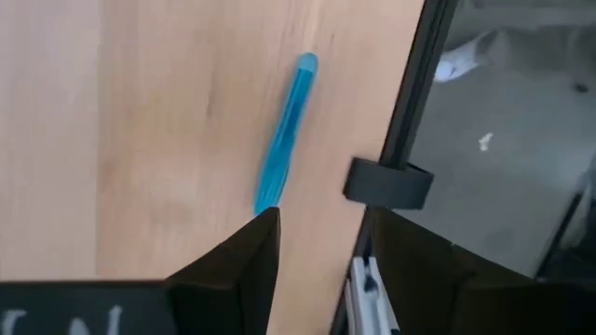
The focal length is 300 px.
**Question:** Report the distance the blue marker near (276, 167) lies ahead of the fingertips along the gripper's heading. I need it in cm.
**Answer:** 5.8

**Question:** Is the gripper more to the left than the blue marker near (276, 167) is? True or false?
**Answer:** False

